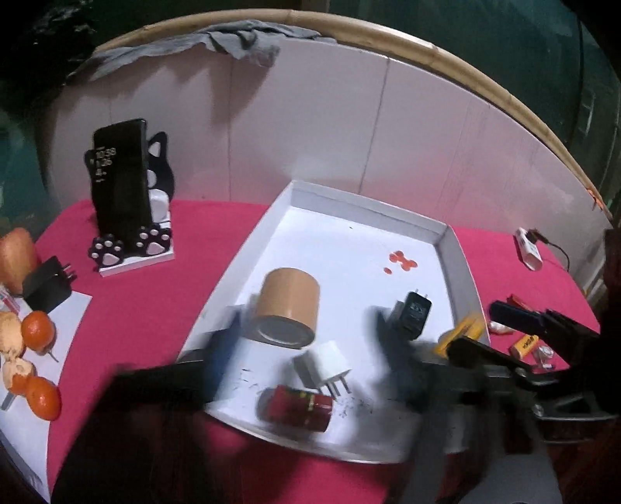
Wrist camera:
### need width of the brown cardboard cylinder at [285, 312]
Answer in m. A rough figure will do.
0.05 m

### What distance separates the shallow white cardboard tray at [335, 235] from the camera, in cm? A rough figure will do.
31 cm

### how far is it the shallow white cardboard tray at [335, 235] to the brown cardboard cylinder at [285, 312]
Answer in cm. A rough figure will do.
17 cm

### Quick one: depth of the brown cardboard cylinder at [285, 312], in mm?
161 mm

